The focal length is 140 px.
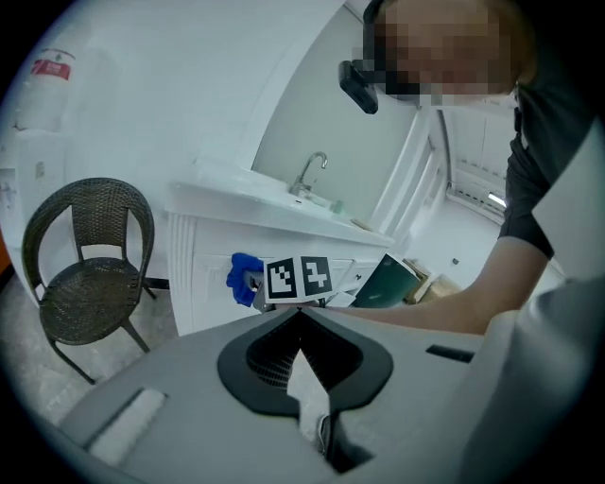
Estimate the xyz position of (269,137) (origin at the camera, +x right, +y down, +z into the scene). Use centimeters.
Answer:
(-19.9, -63.6, 76.2)

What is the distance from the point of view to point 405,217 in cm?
208.9

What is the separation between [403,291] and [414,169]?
1.583 metres

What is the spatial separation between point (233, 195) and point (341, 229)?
318 millimetres

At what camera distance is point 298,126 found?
800mm

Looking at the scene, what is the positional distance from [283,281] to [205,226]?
186mm

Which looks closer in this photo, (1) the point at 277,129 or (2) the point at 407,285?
(1) the point at 277,129

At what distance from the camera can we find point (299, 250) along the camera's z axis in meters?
0.415

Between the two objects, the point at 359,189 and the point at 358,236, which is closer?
the point at 358,236

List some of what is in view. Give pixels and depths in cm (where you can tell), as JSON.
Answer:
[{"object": "cabinet", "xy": [204, 275], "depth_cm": 29.0}, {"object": "chair", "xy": [85, 275]}, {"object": "cloth", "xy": [239, 276], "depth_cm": 30.4}]

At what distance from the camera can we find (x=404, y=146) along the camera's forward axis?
4.580 feet

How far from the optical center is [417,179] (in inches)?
70.65

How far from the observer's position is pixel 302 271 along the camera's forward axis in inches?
7.09

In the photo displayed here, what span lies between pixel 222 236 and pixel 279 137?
2.717 feet

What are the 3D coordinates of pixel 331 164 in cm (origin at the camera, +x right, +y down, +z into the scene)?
(23.9, -61.1, 107.0)

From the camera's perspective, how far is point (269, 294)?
19.7 cm

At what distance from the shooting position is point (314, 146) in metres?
0.924

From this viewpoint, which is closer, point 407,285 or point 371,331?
point 371,331
